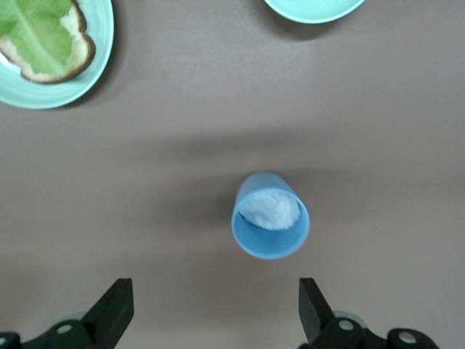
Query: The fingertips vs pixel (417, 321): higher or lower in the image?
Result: higher
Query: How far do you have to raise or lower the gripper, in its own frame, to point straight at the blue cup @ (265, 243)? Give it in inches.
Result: 1.1 down
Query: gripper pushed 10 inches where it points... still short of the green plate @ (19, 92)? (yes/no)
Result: no
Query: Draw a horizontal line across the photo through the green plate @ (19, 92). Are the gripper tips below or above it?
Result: below
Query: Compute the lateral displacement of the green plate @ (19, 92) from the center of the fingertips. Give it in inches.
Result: 9.8 left
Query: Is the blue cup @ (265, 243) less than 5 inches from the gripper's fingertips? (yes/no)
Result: no
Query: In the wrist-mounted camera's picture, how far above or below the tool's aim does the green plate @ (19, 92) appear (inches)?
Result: 5.9 up
